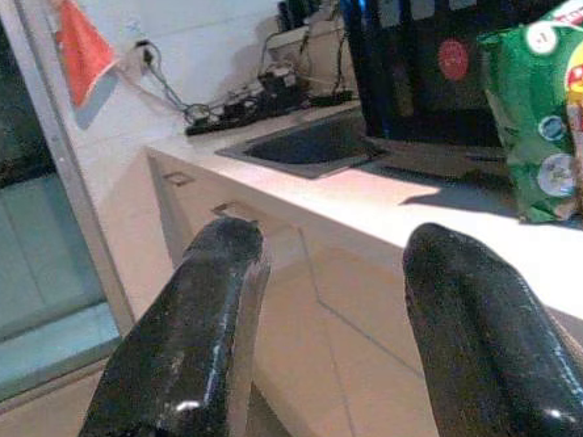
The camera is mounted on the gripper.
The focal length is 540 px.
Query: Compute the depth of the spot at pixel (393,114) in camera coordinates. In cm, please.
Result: 67.4 cm.
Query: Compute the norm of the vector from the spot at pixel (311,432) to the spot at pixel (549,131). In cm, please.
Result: 78.4 cm.
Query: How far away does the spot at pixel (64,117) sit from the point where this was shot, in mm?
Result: 1331 mm.
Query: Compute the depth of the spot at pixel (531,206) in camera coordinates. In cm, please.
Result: 42.4 cm.
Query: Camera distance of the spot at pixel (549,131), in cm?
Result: 39.1 cm.
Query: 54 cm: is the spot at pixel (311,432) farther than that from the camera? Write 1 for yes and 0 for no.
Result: 1
